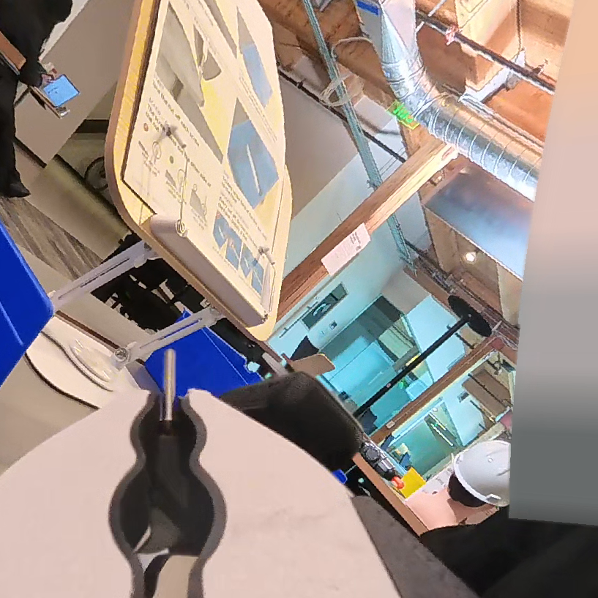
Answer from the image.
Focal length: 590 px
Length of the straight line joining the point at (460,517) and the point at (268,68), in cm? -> Roughly 165.6 cm.
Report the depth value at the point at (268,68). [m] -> Roughly 0.827 m.
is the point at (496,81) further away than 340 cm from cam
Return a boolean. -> True
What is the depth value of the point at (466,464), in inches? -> Roughly 77.7 in.
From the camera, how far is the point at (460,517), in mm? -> Roughly 2002 mm.
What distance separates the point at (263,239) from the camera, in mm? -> Roughly 733 mm.
